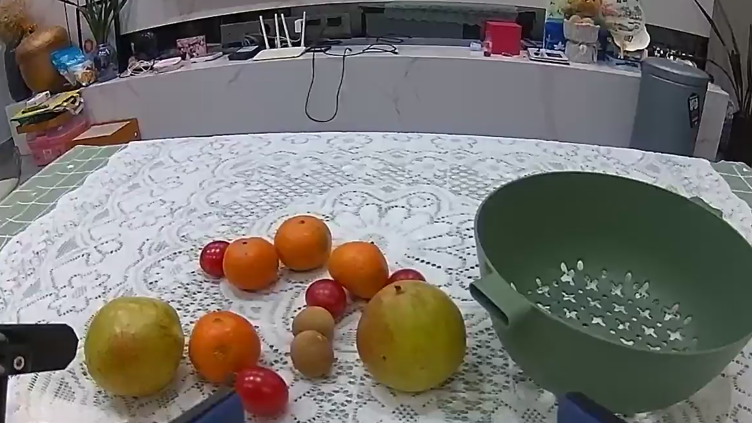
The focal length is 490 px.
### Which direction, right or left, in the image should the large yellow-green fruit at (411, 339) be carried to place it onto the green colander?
Right

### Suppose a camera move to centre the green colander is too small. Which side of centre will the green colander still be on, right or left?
Right

